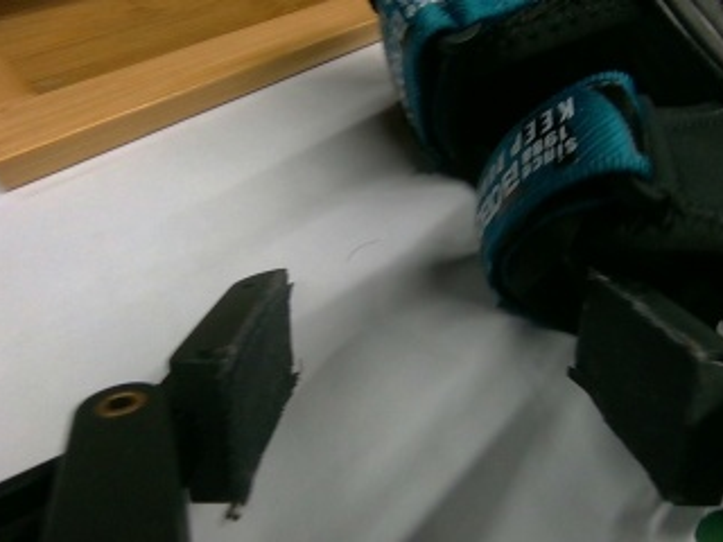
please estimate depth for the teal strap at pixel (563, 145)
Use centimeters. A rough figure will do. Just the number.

9

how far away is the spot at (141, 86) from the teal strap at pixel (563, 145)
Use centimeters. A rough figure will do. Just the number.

13

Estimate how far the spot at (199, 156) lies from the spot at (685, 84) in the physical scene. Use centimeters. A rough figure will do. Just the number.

13

